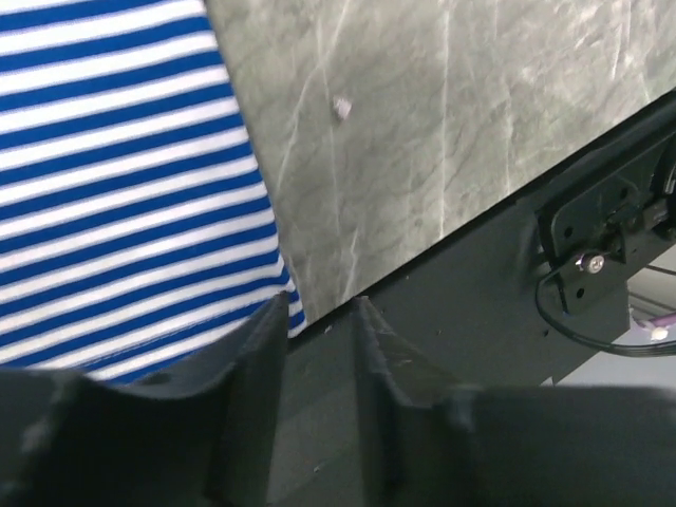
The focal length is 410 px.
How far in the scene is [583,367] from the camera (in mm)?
257

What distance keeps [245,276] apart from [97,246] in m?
0.05

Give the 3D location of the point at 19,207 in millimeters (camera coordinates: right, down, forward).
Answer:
(-98, -15, 126)

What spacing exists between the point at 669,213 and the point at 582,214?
0.06 meters

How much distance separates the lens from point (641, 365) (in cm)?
28.3

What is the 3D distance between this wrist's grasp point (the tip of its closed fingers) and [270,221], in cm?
3.7

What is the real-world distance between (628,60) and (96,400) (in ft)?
0.85

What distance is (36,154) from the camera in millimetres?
124

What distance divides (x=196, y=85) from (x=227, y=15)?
0.081 ft

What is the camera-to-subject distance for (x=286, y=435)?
18.8 cm

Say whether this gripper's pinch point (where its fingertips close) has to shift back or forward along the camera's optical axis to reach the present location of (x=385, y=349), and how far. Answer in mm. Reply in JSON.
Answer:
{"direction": "back", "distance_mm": 54}

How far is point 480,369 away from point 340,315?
0.09 meters

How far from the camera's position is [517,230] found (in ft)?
0.67

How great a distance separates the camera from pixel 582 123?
203 millimetres

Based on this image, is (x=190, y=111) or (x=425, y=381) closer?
(x=425, y=381)

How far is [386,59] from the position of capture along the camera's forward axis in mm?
157

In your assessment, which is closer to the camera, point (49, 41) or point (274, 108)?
point (49, 41)

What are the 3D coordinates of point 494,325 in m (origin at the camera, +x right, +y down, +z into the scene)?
(0.083, 0.037, 0.217)

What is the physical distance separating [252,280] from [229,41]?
0.08m

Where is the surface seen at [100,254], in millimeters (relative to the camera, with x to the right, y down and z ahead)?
(-79, -1, 138)

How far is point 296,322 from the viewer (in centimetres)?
17.4

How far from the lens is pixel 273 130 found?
0.15 meters

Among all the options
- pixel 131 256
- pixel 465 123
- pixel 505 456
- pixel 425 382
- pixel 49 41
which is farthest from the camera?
pixel 465 123

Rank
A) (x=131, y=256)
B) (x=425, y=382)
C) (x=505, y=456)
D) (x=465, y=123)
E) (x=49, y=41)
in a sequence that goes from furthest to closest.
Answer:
1. (x=465, y=123)
2. (x=131, y=256)
3. (x=49, y=41)
4. (x=425, y=382)
5. (x=505, y=456)

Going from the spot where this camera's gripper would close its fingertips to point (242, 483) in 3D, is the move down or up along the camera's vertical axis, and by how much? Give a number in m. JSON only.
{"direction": "down", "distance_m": 0.025}

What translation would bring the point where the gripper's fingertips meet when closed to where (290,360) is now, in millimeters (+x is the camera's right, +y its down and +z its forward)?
(-14, 27, 28)

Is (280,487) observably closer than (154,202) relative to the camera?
No
